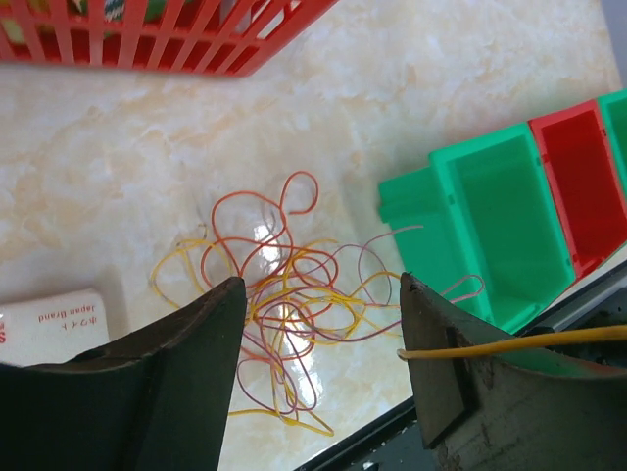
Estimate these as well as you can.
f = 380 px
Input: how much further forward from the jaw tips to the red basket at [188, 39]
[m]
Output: roughly 0.128 m
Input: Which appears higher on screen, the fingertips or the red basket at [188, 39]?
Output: the red basket at [188, 39]
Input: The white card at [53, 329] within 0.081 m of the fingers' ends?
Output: no
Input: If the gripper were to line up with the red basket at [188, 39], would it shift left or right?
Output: left
